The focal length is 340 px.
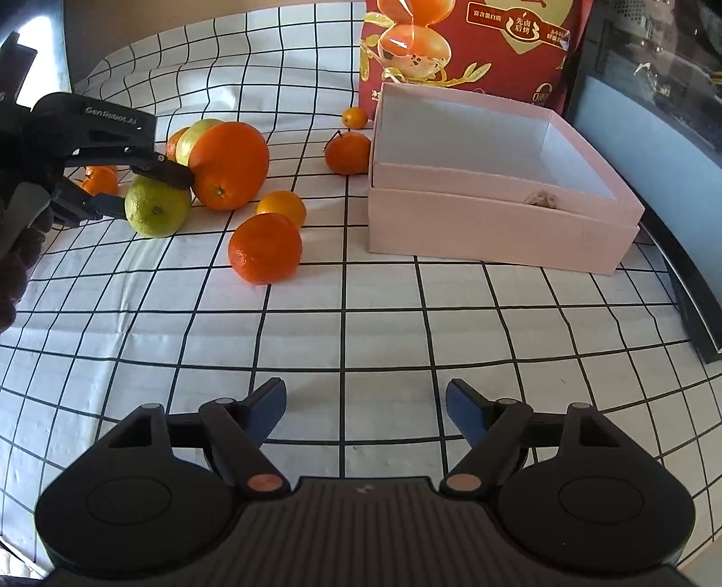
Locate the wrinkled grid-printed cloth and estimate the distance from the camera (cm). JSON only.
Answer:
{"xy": [362, 324], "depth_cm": 19.0}

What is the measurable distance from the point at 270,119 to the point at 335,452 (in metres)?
0.38

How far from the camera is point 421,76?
302 millimetres

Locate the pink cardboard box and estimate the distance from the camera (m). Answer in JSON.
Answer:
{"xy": [497, 234], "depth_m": 0.204}

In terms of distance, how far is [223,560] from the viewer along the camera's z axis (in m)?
0.04

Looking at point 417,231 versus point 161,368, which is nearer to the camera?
point 161,368

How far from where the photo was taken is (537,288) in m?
0.21

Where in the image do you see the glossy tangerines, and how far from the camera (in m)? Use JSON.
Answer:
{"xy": [266, 248], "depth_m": 0.185}

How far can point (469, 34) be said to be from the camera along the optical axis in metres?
0.25

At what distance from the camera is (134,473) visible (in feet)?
0.16

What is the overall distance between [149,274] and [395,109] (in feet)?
0.93

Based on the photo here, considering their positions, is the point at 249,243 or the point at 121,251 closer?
the point at 249,243

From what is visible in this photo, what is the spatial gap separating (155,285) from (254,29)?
373mm

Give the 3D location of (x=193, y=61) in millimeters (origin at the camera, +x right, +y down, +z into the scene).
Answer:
(-243, -344, 335)

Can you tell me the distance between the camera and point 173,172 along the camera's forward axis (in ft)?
0.66

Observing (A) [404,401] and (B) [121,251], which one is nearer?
(A) [404,401]

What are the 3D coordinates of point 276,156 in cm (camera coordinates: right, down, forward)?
(-9.3, -15.4, 31.9)

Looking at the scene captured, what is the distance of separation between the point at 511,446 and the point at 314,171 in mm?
289

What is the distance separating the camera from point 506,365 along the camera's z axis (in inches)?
6.82

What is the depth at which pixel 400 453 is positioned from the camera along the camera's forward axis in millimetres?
144
